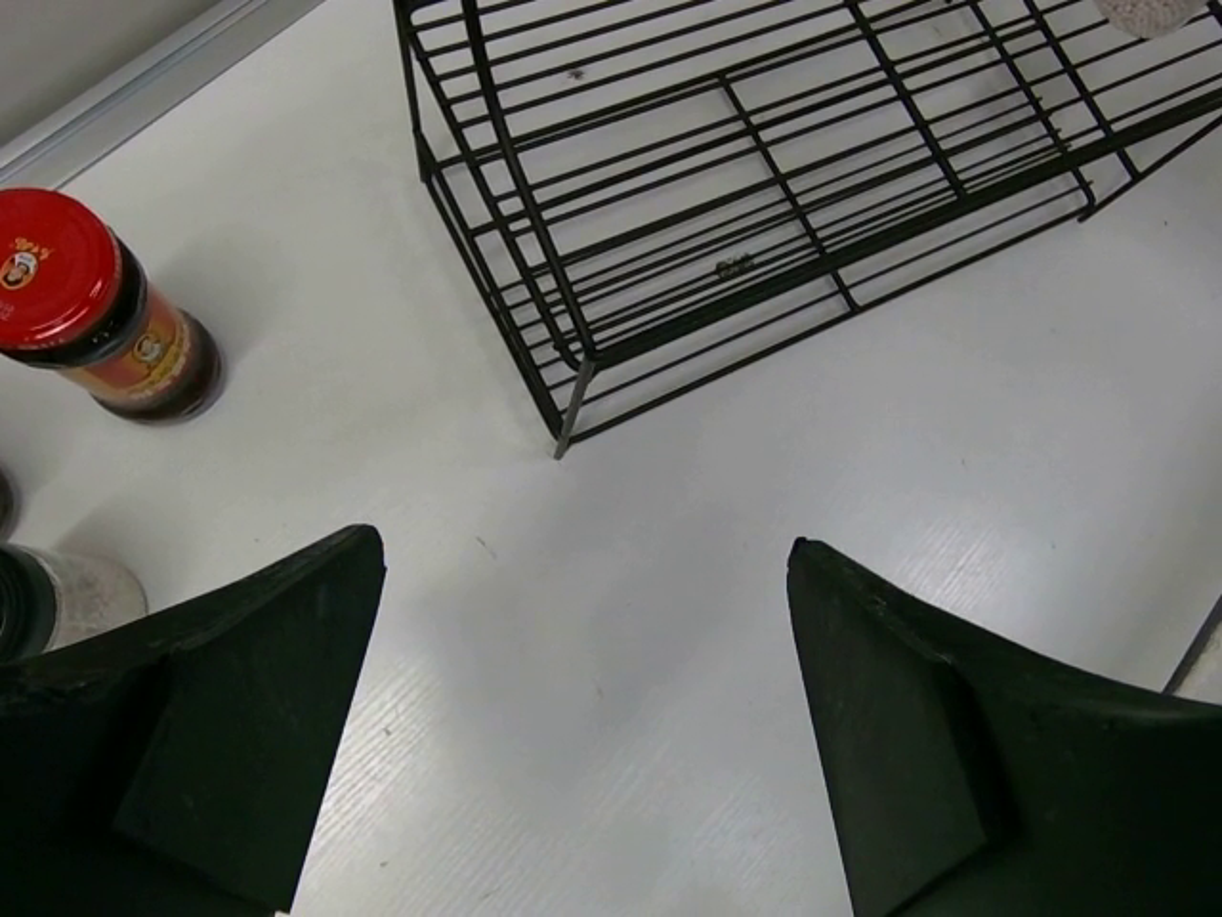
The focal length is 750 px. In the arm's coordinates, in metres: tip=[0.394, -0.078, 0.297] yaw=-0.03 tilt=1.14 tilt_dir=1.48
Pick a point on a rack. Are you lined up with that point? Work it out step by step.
Rack: pixel (764, 172)
Where the gripper would land if it went straight down: (533, 618)
Gap right in the image ≈ 0.143 m
Gap up in the image ≈ 0.297 m
Image right, in the arm's axes = (cos(yaw), sin(yaw)) = (cos(-0.03), sin(-0.03)) = (1.000, -0.030)
Image up, in the arm's axes = (-sin(yaw), cos(yaw)) = (0.030, 1.000)
Move = gap right × image right + gap up × image up = 0.143 × (1.000, -0.030) + 0.297 × (0.030, 1.000) = (0.152, 0.293) m
Target = tip + move = (0.394, -0.078) + (0.152, 0.293) = (0.546, 0.215) m
Distance to move = √(0.152² + 0.293²) = 0.330 m
Lined up (within 0.02 m)? 0.330 ≥ 0.02, so no
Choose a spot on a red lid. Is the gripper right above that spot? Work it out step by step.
Red lid: pixel (96, 308)
Where the gripper would land if it went straight down: (533, 618)
Gap right in the image ≈ -0.182 m
Gap up in the image ≈ 0.110 m
Image right, in the arm's axes = (cos(yaw), sin(yaw)) = (cos(-0.03), sin(-0.03)) = (1.000, -0.030)
Image up, in the arm's axes = (-sin(yaw), cos(yaw)) = (0.030, 1.000)
Move = gap right × image right + gap up × image up = -0.182 × (1.000, -0.030) + 0.110 × (0.030, 1.000) = (-0.179, 0.115) m
Target = tip + move = (0.394, -0.078) + (-0.179, 0.115) = (0.215, 0.037) m
Distance to move = √((-0.179)² + 0.115²) = 0.213 m
Lined up (within 0.02 m)? 0.213 ≥ 0.02, so no
